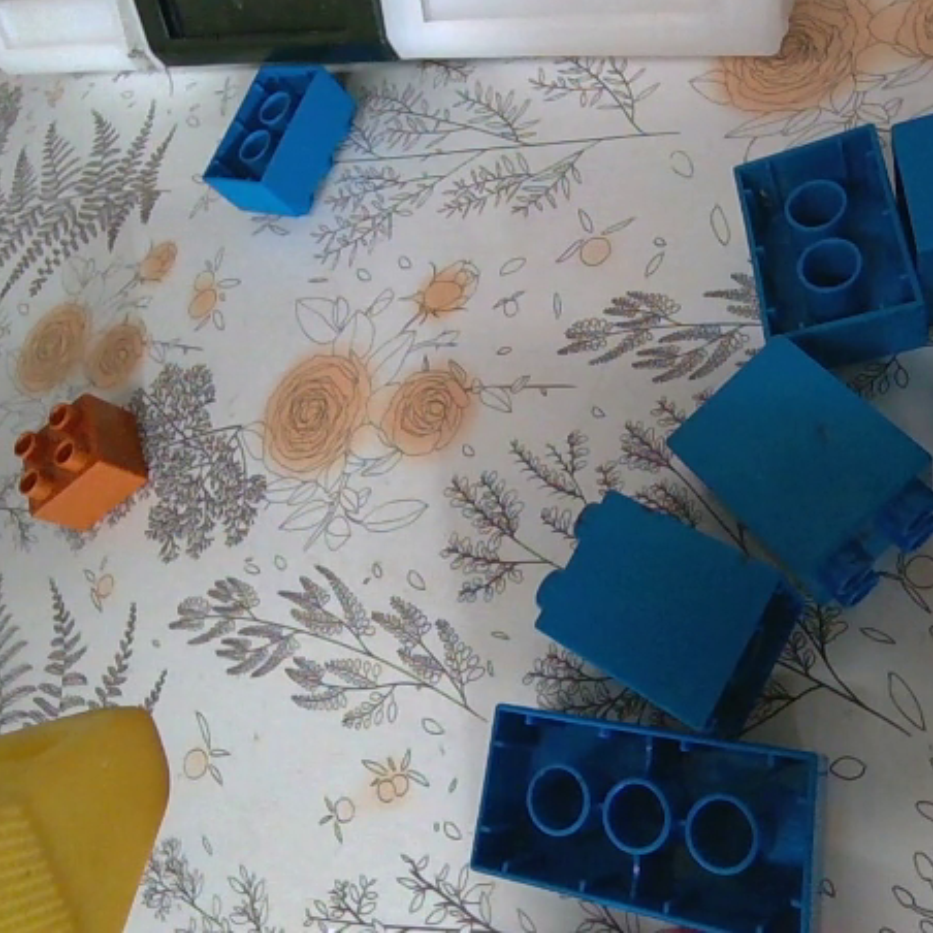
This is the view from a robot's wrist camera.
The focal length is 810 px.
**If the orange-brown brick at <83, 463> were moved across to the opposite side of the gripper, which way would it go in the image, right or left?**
right

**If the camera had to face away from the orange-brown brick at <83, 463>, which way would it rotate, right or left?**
right

